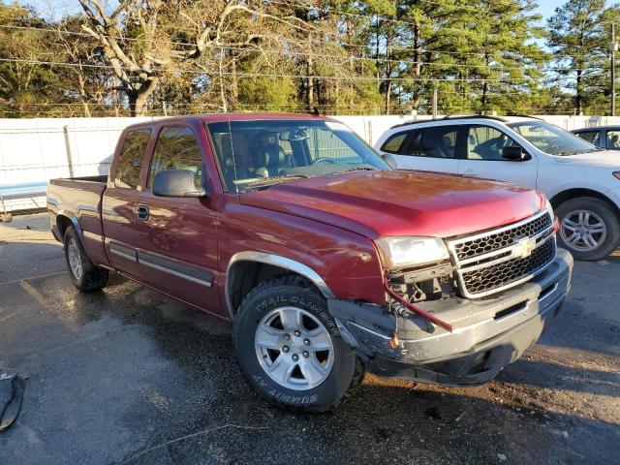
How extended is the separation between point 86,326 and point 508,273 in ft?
12.9

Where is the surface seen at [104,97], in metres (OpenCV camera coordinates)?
(-12.35, -8.10, 28.73)

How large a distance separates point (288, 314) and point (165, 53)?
24.7 metres

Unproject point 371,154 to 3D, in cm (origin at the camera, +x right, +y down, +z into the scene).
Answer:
(55, -69, 425)

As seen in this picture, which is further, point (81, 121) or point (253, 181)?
point (81, 121)

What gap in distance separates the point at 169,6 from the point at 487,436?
2622 cm

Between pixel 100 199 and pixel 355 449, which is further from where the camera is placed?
pixel 100 199

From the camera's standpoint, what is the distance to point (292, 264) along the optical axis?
2.77 metres

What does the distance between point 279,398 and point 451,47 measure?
136ft

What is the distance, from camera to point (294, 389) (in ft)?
9.63

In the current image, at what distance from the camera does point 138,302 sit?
17.7 ft

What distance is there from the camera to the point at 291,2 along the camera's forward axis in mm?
28562

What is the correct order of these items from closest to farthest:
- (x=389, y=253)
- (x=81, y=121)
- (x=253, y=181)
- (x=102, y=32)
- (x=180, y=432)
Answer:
(x=389, y=253)
(x=180, y=432)
(x=253, y=181)
(x=81, y=121)
(x=102, y=32)

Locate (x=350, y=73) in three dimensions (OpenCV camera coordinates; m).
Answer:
(2.46, -9.76, 29.36)

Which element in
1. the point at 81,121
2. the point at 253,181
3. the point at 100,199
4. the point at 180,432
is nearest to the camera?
the point at 180,432

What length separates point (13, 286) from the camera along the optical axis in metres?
6.33

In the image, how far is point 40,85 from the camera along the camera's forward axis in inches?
1069

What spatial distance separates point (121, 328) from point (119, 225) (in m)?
1.02

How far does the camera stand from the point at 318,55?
26297 mm

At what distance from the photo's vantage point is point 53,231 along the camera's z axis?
6.21 m

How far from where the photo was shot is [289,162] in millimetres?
3742

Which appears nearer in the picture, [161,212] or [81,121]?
[161,212]

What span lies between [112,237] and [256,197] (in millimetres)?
2179
